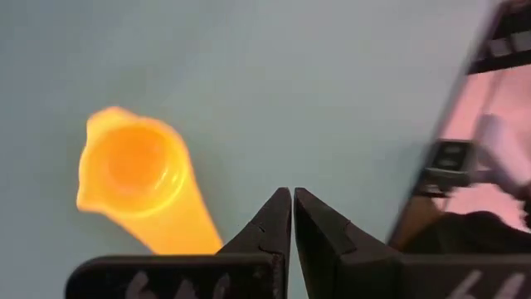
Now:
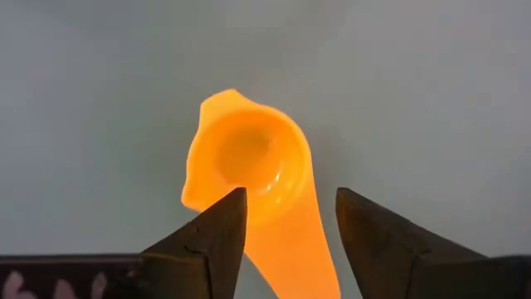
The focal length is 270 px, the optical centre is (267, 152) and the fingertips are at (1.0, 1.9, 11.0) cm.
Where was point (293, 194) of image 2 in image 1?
[176, 189]
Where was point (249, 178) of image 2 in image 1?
[140, 181]
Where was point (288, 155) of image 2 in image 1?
[170, 160]
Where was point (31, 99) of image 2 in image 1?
out of view
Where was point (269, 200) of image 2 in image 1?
[158, 195]
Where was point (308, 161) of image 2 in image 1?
[185, 161]
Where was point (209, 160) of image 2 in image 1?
[100, 168]
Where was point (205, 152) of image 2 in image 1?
[95, 162]
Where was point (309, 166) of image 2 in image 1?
[187, 165]
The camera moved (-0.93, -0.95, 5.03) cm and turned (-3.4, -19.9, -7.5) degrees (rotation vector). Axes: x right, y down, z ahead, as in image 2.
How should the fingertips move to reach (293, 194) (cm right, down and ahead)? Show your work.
Match in image 1: (176, 189)
Lens distortion: small
Without the rotation = (176, 189) rotated by (3.4, 19.9, 7.5) degrees = (270, 166)
Disparity in y = 166 - 194 = -28 px
Pixels from centre = 166 - 152 = 14 px
Depth = (focal length * move down - pixels from centre * move ahead) / disparity = (270 * (-0.95) - 14 * 5.03) / (-28) = (-256.5 - 70.42) / (-28) = -326.92 / (-28) = 11.7 cm
Right of the camera = (x - centre x) * depth / focal length = (293 - 267) * 11.7 / 270 = 1.1 cm
Down from the camera = (y - centre y) * depth / focal length = (194 - 152) * 11.7 / 270 = 1.8 cm
Offset = (right, down, depth) - fingertips = (1.1, 1.8, 11.7) - (1.0, 1.9, 11.0) = (0.1, -0.1, 0.7) cm
Would the fingertips close on that exact spot? maybe
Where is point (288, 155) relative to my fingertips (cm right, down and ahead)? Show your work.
Match in image 1: (170, 160)
Lens distortion: small
Without the rotation = (170, 160) rotated by (3.4, 19.9, 7.5) degrees = (268, 138)
Disparity in x = 268 - 288 = -20 px
Pixels from centre = 268 - 267 = 1 px
Depth = (focal length * move right - pixels from centre * move ahead) / disparity = (270 * (-0.93) - 1 * 5.03) / (-20) = (-251.1 - 5.03) / (-20) = -256.13 / (-20) = 12.8 cm
Right of the camera = (x - centre x) * depth / focal length = (288 - 267) * 12.8 / 270 = 1.0 cm
Down from the camera = (y - centre y) * depth / focal length = (155 - 152) * 12.8 / 270 = 0.1 cm
Offset = (right, down, depth) - fingertips = (1.0, 0.1, 12.8) - (1.0, 1.9, 11.0) = (0.0, -1.8, 1.8) cm
Would the fingertips close on that exact spot? no
